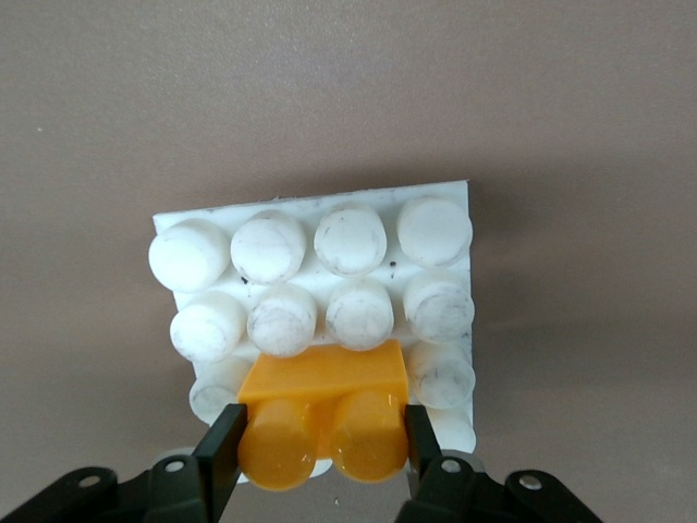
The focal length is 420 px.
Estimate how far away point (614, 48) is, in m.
0.15
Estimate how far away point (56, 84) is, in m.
0.16
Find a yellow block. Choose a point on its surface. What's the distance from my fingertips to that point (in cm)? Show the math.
Where the fingertips would meet: at (325, 425), depth ≈ 16.4 cm
Yellow block: at (328, 402), depth ≈ 15.0 cm
Forward = object depth - fingertip depth = 15.0 - 16.4 = -1.4 cm
Right of the fingertips ≈ 0.2 cm
Down from the fingertips ≈ -1.4 cm
Distance = √(forward² + right² + down²) = √((-1.4)² + 0.2² + (-1.4)²) = 2.0 cm
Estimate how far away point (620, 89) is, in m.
0.16
